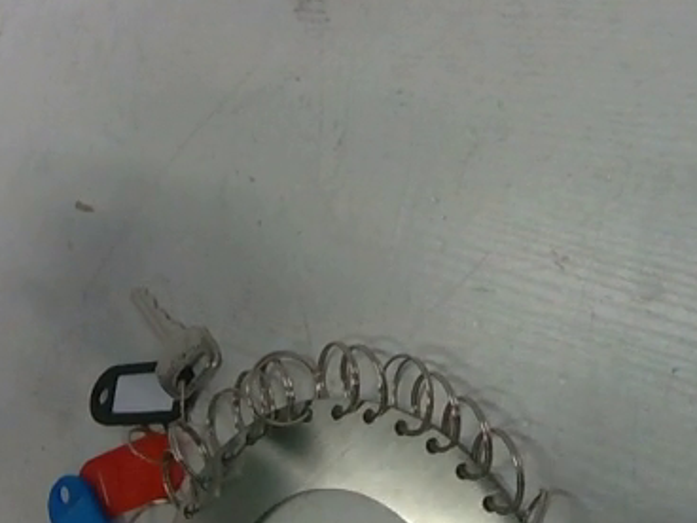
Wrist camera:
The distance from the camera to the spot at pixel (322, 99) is 24.2 cm.
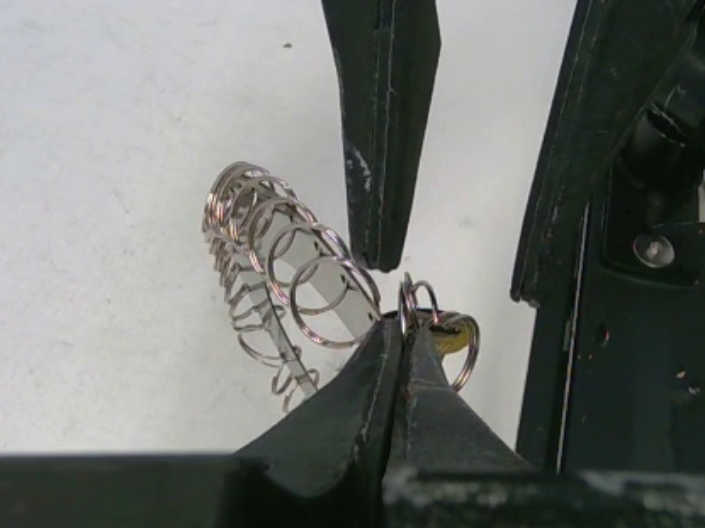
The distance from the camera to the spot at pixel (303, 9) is 60.5 cm.
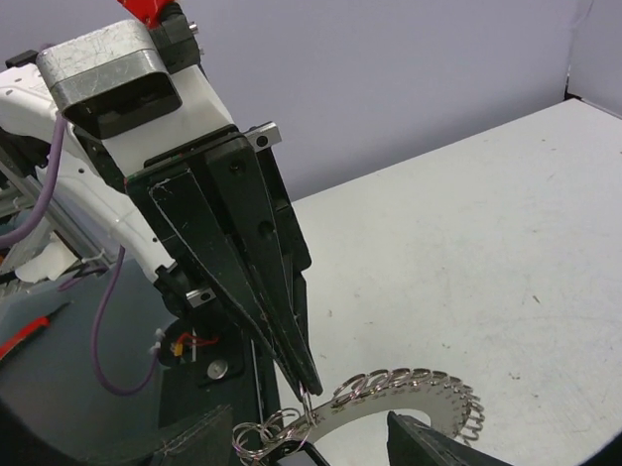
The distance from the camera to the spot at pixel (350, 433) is 42.4 cm.
